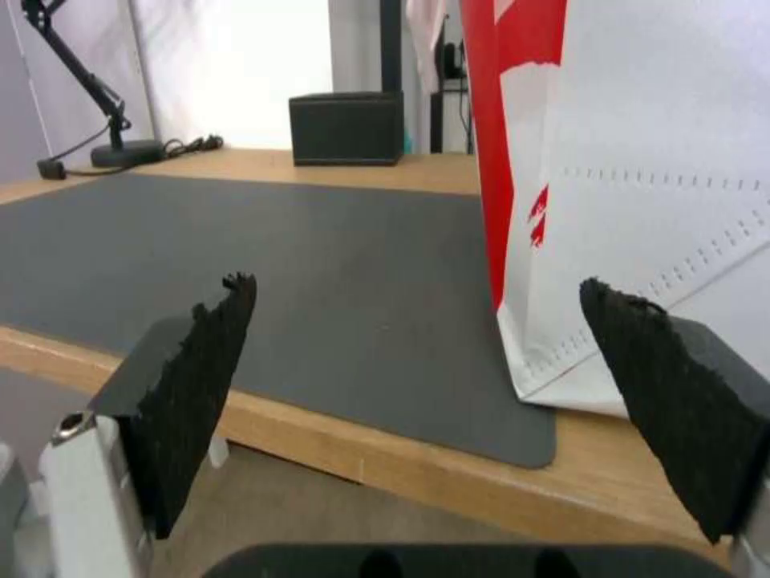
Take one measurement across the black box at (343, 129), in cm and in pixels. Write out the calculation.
Real size ≈ 21.1 cm
Endpoints: (291, 130), (402, 128)
Size in the image = √((402 − 291)² + (130 − 128)²) = 111 px
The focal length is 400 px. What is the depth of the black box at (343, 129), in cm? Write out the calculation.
Depth = focal length × real size ÷ size in the image = 400 × 21.1 ÷ 111 = 76.0 cm
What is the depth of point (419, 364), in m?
0.290
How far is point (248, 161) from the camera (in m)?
0.843
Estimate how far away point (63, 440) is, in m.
0.067
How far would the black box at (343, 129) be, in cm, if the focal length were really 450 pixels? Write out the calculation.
Depth = focal length × real size ÷ size in the image = 450 × 21.1 ÷ 111 = 85.5 cm
